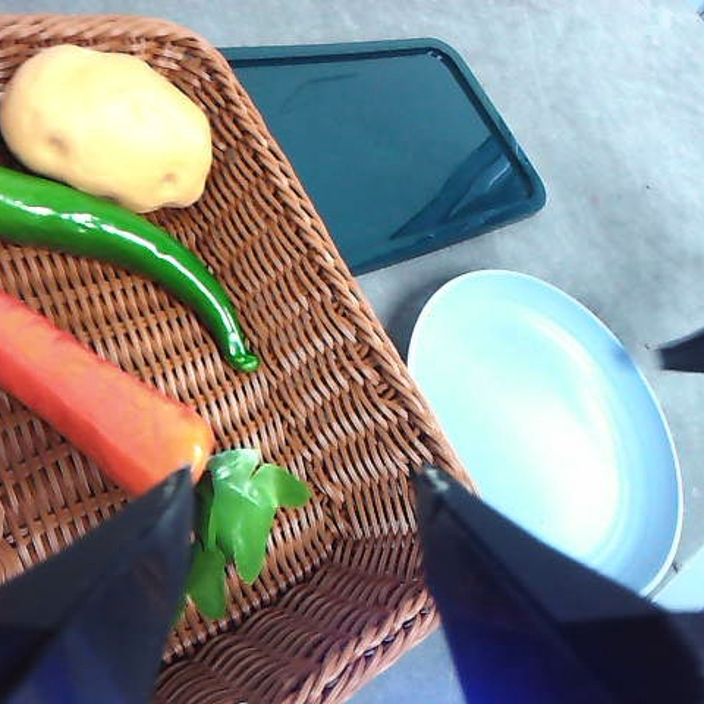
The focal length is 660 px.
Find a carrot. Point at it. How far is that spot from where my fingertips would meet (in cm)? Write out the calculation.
Where the fingertips would meet: at (305, 487), depth ≈ 13.3 cm
Carrot: at (143, 436), depth ≈ 24.2 cm
Ahead = object depth - fingertip depth = 24.2 - 13.3 = 10.9 cm
Right of the fingertips ≈ -5.9 cm
Down from the fingertips ≈ 0.3 cm
Straight-line distance = sqrt(ahead^2 + right^2 + down^2) = sqrt(10.9^2 + (-5.9)^2 + 0.3^2) = 12.4 cm
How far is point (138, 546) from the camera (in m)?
0.084
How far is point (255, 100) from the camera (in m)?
0.413
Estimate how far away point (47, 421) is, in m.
0.250
